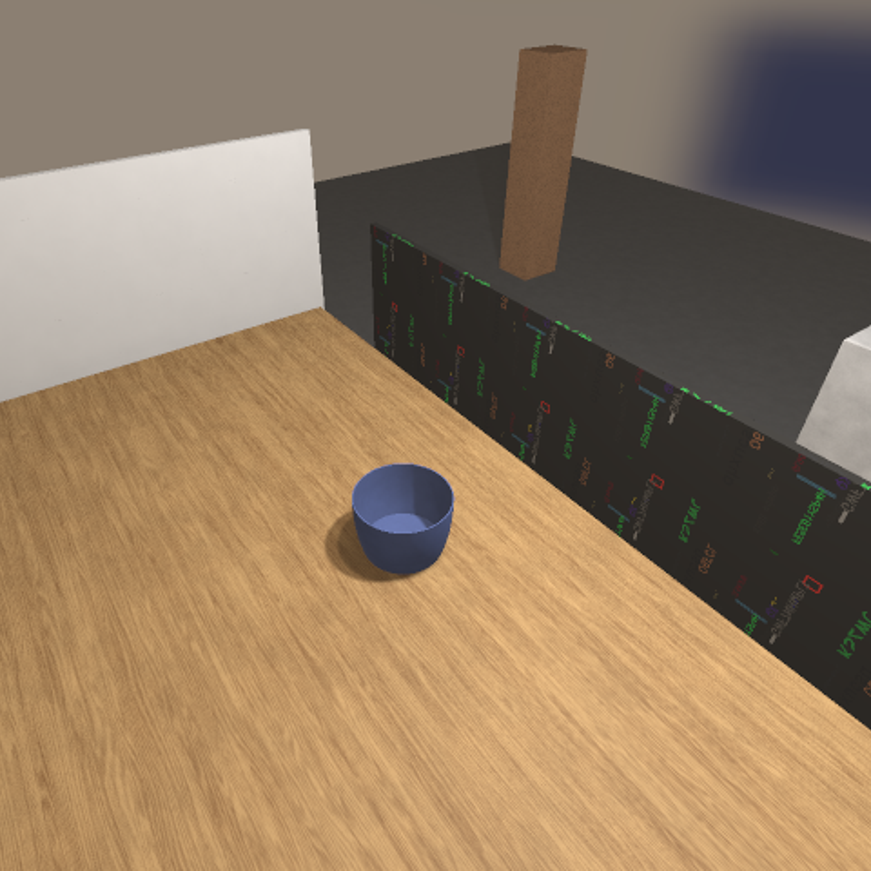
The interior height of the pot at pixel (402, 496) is 10.7cm.
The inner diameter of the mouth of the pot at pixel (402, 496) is 16.3cm.
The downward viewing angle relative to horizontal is 38°.
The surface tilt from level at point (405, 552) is 85°.
